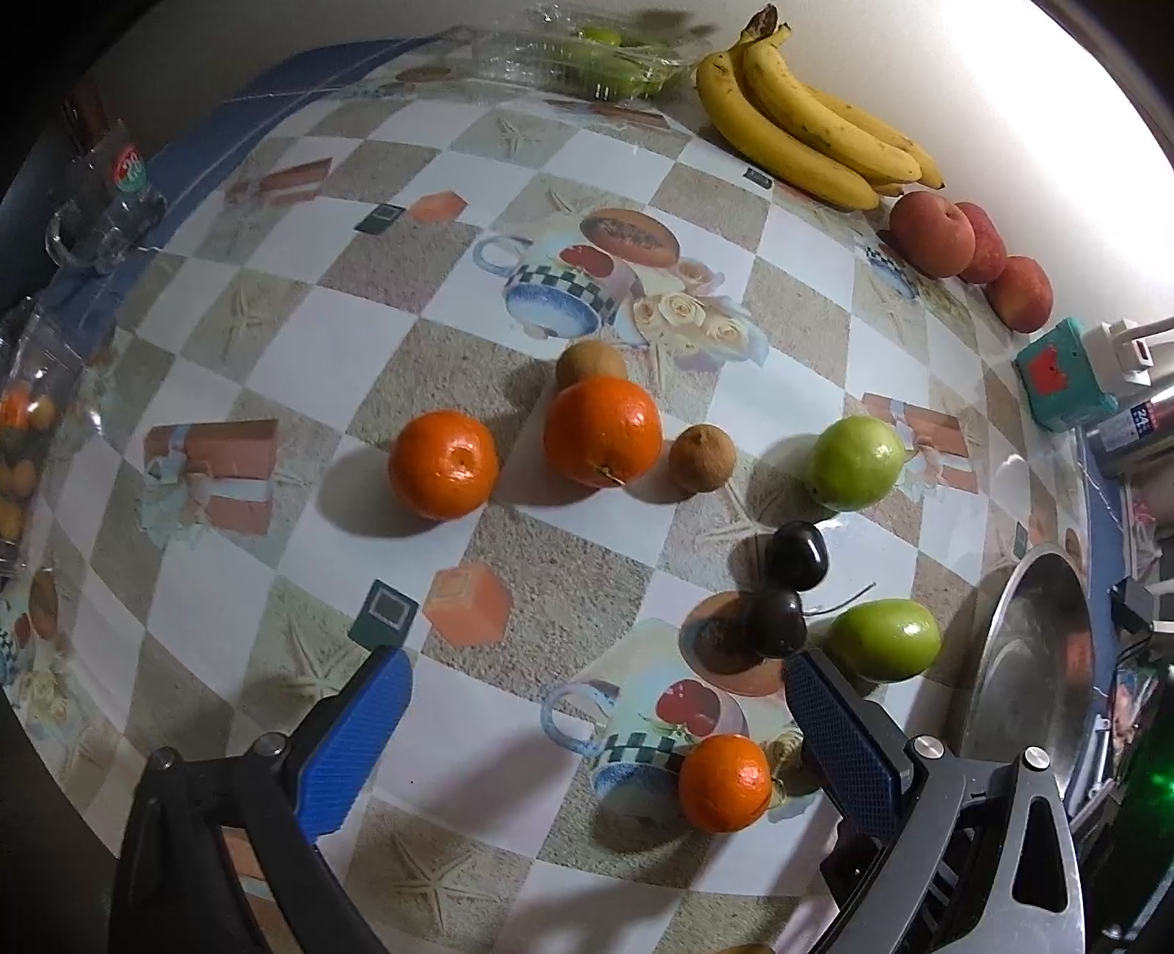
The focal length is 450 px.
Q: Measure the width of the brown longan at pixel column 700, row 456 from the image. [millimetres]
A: 27 mm
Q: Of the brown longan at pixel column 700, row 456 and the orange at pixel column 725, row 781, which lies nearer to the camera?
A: the orange
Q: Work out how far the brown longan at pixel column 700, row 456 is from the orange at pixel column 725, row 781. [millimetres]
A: 113 mm
